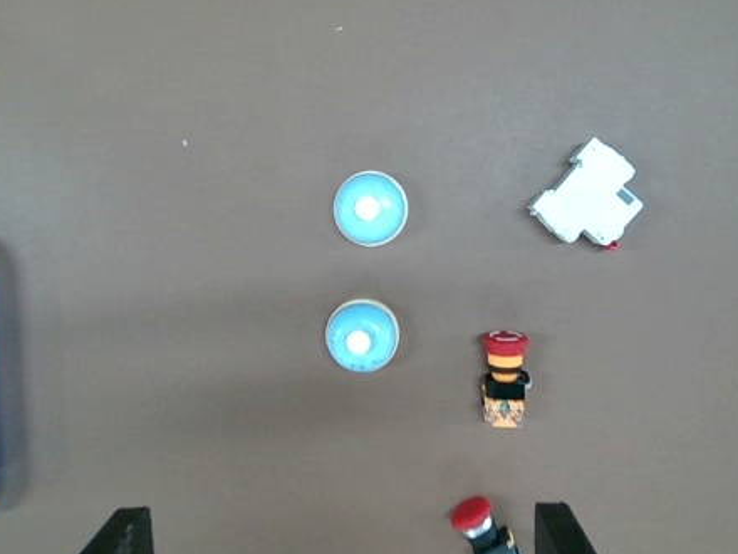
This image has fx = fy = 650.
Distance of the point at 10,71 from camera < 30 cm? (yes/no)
no
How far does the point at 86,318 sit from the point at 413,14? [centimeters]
40 cm
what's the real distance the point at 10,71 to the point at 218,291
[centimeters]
27 cm
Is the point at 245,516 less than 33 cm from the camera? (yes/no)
no
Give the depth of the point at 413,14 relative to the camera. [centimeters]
55 cm
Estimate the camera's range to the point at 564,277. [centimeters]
56 cm
